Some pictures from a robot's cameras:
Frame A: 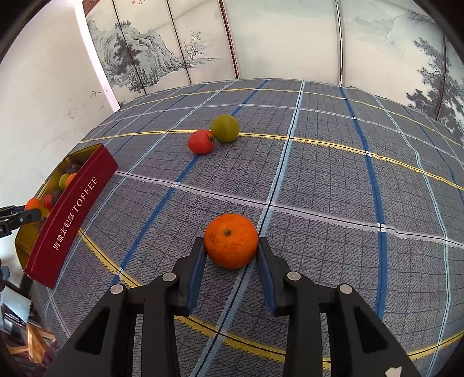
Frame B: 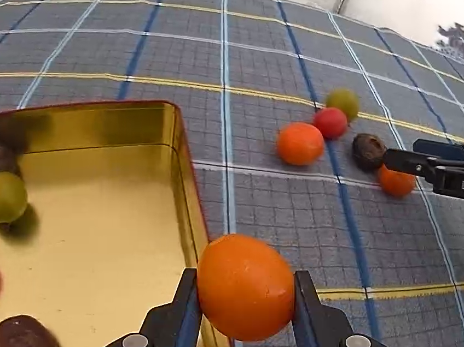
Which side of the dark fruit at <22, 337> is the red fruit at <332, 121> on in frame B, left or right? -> Right
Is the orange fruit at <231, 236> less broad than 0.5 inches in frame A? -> No
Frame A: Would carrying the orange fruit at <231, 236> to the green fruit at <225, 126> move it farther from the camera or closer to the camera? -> Farther
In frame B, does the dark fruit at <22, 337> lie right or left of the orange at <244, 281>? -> Left
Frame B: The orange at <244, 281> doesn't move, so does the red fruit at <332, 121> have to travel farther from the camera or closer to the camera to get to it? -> Closer
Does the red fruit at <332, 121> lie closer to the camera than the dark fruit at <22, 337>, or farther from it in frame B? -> Farther
